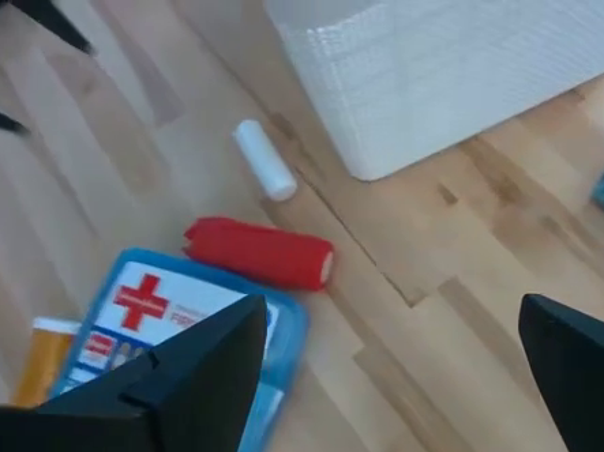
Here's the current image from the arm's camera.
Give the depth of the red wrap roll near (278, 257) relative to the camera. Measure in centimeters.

33.3 centimeters

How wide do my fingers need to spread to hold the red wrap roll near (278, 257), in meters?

0.042 meters

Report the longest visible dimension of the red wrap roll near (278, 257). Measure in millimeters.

112 millimeters

